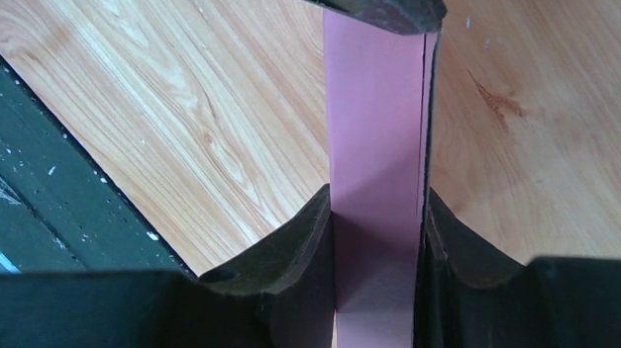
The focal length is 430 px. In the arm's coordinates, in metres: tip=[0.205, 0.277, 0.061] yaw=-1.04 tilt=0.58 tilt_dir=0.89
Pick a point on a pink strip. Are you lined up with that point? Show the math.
Pink strip: pixel (377, 61)
Spot straight below the gripper: (387, 148)
Offset right in the image ~ 0.016 m (as if seen from straight overhead; perspective puts the point's pixel left of the landing spot)
Offset up in the image ~ 0.052 m
Image right, in the arm's axes = (cos(yaw), sin(yaw)) = (cos(-1.04), sin(-1.04)) = (0.506, -0.862)
Image up, in the arm's axes = (-sin(yaw), cos(yaw)) = (0.862, 0.506)
Move = offset right * image right + offset up * image up = 0.016 * (0.506, -0.862) + 0.052 * (0.862, 0.506) = (0.053, 0.013) m
New position = tip + move = (0.205, 0.277) + (0.053, 0.013) = (0.258, 0.290) m
Distance to move = sqrt(0.053**2 + 0.013**2) = 0.055 m
Lined up (within 0.02 m)? 0.055 >= 0.02, so no
